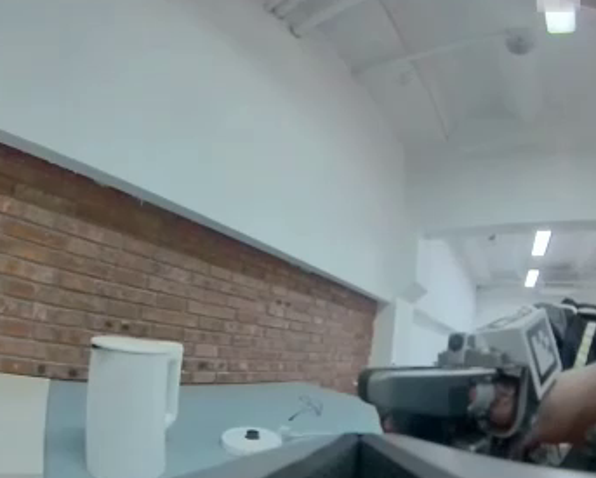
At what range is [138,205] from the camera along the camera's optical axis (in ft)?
3.18

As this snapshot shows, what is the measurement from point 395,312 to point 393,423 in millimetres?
2087

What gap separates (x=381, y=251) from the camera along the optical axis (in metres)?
2.05

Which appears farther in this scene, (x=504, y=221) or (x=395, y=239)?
(x=395, y=239)

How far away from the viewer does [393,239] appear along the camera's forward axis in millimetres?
2255

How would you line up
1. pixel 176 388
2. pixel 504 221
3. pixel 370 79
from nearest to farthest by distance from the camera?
1. pixel 176 388
2. pixel 504 221
3. pixel 370 79

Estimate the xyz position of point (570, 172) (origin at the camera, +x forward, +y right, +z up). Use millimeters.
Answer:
(1502, 2154, 699)

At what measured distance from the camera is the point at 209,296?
1119 millimetres

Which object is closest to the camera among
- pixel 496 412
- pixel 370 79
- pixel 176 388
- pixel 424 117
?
pixel 496 412

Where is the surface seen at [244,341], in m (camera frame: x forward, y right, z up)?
(1.196, -0.271, -0.481)

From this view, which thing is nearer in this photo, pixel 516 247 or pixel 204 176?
pixel 204 176

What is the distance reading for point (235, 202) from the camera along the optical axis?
1.14 m

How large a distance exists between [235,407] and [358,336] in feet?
4.52

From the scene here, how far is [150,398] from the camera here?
1.138ft

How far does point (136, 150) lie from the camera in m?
0.87

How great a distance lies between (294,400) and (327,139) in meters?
1.51

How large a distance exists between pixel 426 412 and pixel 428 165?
2747mm

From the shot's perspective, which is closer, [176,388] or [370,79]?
[176,388]

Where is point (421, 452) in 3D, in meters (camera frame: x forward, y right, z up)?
(0.065, 0.042, -0.074)

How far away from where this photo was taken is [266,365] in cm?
125.4

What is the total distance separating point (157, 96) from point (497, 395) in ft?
4.07

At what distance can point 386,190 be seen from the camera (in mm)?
2241

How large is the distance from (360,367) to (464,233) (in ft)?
4.98
